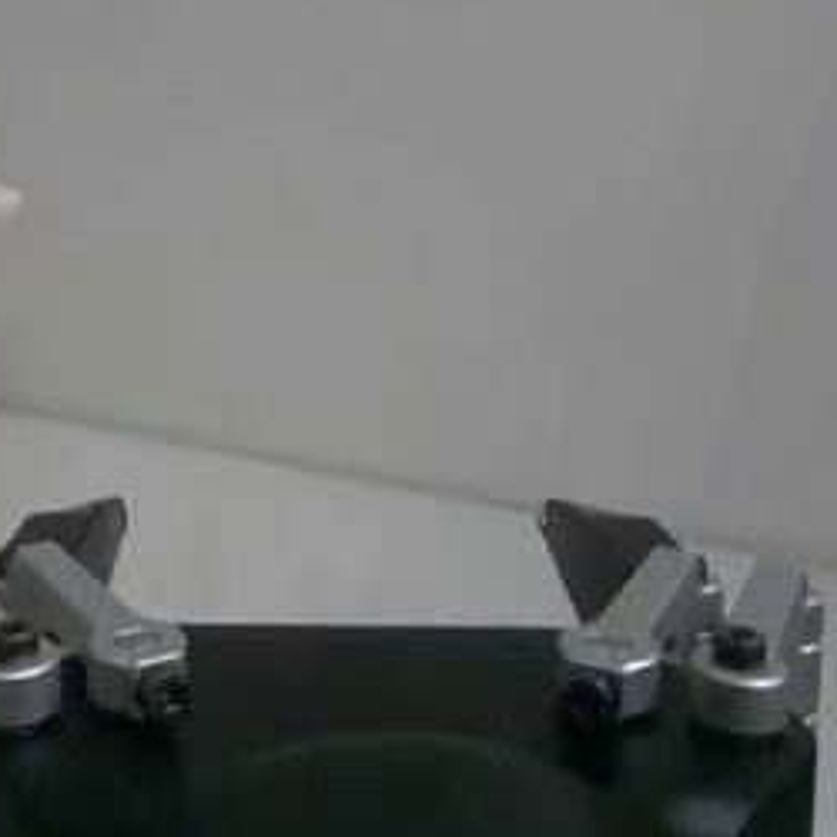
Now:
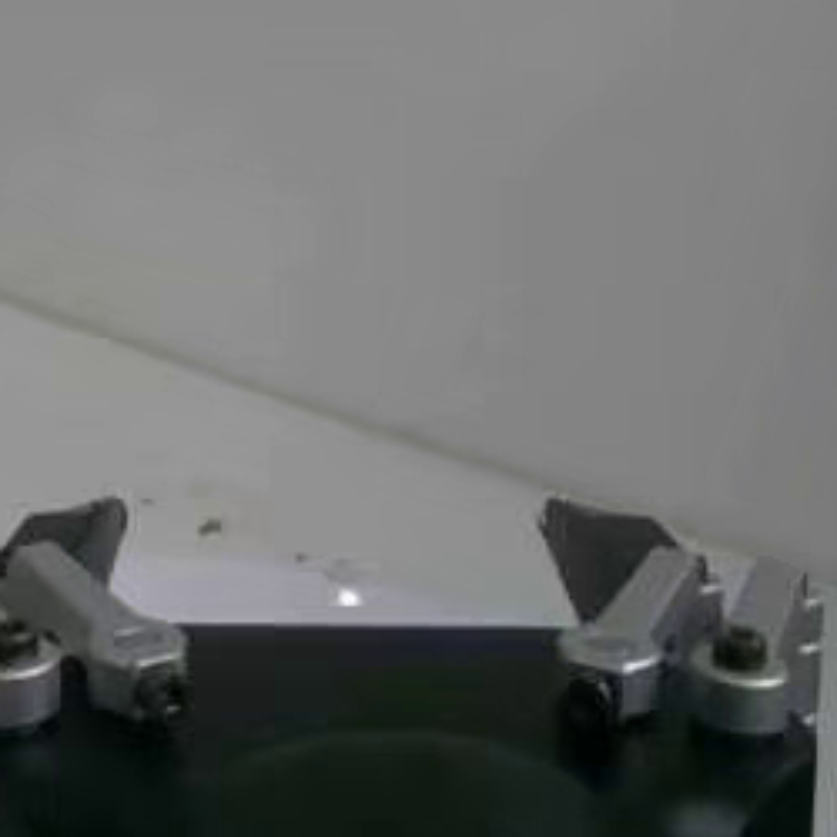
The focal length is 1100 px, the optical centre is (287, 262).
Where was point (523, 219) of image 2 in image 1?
[628, 290]
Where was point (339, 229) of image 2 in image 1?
[450, 323]
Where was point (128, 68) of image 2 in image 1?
[225, 199]
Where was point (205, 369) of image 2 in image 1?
[339, 472]
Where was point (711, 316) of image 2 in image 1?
[825, 358]
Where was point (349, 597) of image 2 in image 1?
hidden
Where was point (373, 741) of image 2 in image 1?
on the gripper
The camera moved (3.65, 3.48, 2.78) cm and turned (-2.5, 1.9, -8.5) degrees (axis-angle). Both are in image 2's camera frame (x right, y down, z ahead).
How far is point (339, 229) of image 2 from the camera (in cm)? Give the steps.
Same point in image 1: (450, 323)
Lens distortion: small
With the camera's turn undone = (450, 323) rotated by (2.5, -1.9, 8.5) degrees = (406, 296)
Parallax in x = 406 - 339 = 67 px
Pixels from centre = 406 - 287 = 119 px
Depth = (focal length * move right - pixels from centre * move ahead) / parallax = (1100 * 3.65 - 119 * 2.78) / 67 = (4015 - 330.82) / 67 = 3684.18 / 67 = 55.0 cm
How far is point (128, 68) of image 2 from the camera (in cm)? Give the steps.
Same point in image 1: (225, 199)
Lens distortion: small
With the camera's turn undone = (225, 199) rotated by (2.5, -1.9, 8.5) degrees = (202, 139)
Parallax in x = 202 - 128 = 74 px
Pixels from centre = 202 - 287 = -85 px
Depth = (focal length * move right - pixels from centre * move ahead) / parallax = (1100 * 3.65 - (-85) * 2.78) / 74 = (4015 - (-236.3)) / 74 = 4251.3 / 74 = 57.5 cm
